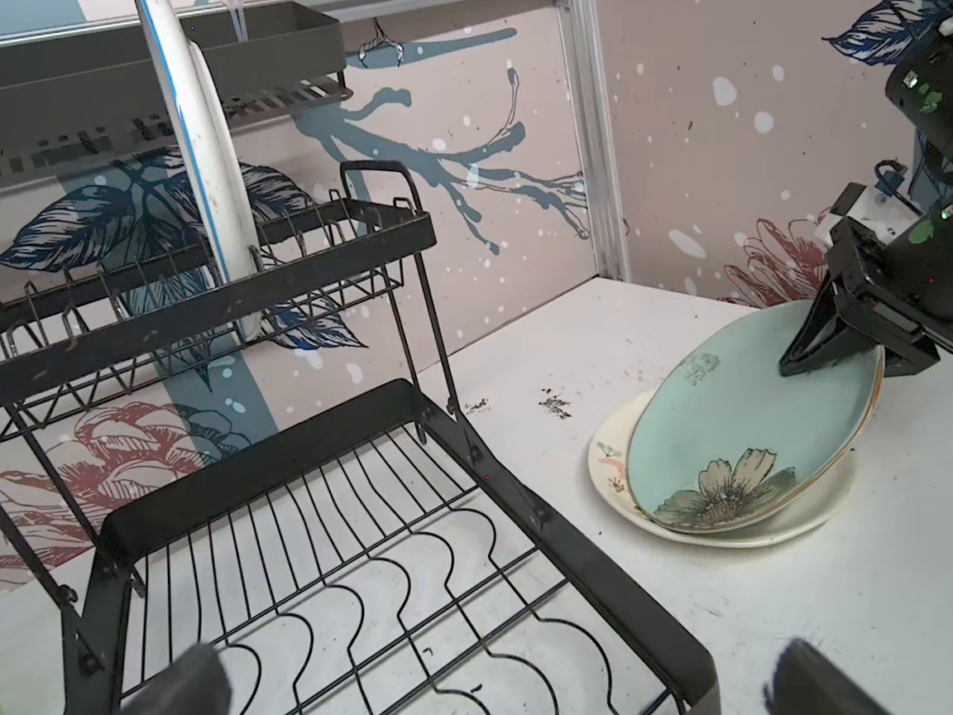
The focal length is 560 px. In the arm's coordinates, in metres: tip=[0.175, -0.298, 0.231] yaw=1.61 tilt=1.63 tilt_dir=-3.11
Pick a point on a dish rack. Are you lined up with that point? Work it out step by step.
Dish rack: pixel (476, 698)
Spot straight below the gripper: below the picture
Gap right in the picture ≈ -0.052 m
Gap up in the picture ≈ 0.157 m
Picture right, in the arm's axes = (cos(yaw), sin(yaw)) = (cos(1.61), sin(1.61)) = (-0.039, 0.999)
Picture up, in the arm's axes = (-sin(yaw), cos(yaw)) = (-0.999, -0.039)
Move = gap right × picture right + gap up × picture up = -0.052 × (-0.039, 0.999) + 0.157 × (-0.999, -0.039) = (-0.155, -0.058) m
New position = tip + move = (0.175, -0.298) + (-0.155, -0.058) = (0.020, -0.356) m
Distance to move = √((-0.155)² + (-0.058)²) = 0.165 m
Lined up (within 0.02 m)? 0.165 ≥ 0.02, so no
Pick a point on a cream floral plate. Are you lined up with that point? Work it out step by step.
Cream floral plate: pixel (774, 532)
Spot straight below the gripper: below the picture
Gap right in the picture ≈ 0.156 m
Gap up in the picture ≈ 0.239 m
Picture right, in the arm's axes = (cos(yaw), sin(yaw)) = (cos(1.61), sin(1.61)) = (-0.039, 0.999)
Picture up, in the arm's axes = (-sin(yaw), cos(yaw)) = (-0.999, -0.039)
Move = gap right × picture right + gap up × picture up = 0.156 × (-0.039, 0.999) + 0.239 × (-0.999, -0.039) = (-0.245, 0.147) m
New position = tip + move = (0.175, -0.298) + (-0.245, 0.147) = (-0.070, -0.151) m
Distance to move = √((-0.245)² + 0.147²) = 0.286 m
Lined up (within 0.02 m)? 0.286 ≥ 0.02, so no
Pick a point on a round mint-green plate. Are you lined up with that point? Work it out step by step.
Round mint-green plate: pixel (741, 432)
Spot straight below the gripper: below the picture
Gap right in the picture ≈ 0.159 m
Gap up in the picture ≈ 0.295 m
Picture right, in the arm's axes = (cos(yaw), sin(yaw)) = (cos(1.61), sin(1.61)) = (-0.039, 0.999)
Picture up, in the arm's axes = (-sin(yaw), cos(yaw)) = (-0.999, -0.039)
Move = gap right × picture right + gap up × picture up = 0.159 × (-0.039, 0.999) + 0.295 × (-0.999, -0.039) = (-0.301, 0.147) m
New position = tip + move = (0.175, -0.298) + (-0.301, 0.147) = (-0.126, -0.151) m
Distance to move = √((-0.301)² + 0.147²) = 0.335 m
Lined up (within 0.02 m)? 0.335 ≥ 0.02, so no
